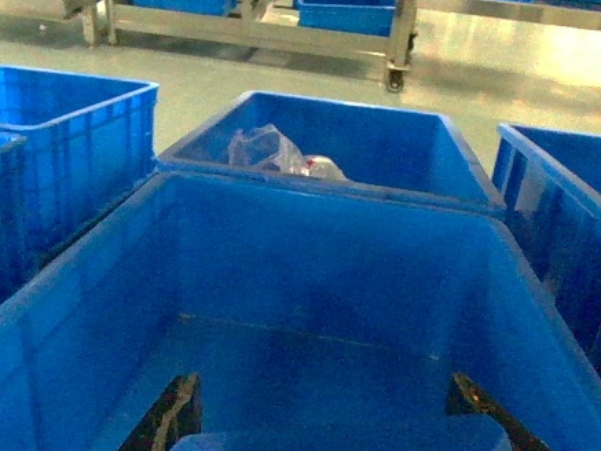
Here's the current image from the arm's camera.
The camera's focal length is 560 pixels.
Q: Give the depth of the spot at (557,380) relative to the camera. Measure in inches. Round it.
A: The depth of the spot at (557,380) is 12 in.
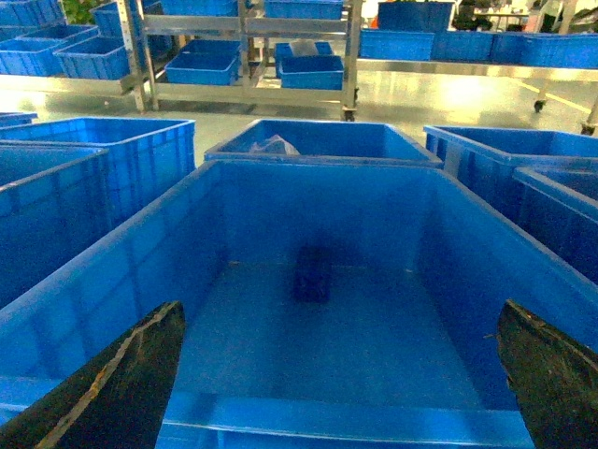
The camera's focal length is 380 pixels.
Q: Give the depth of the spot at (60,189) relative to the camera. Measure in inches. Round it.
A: The depth of the spot at (60,189) is 18 in.
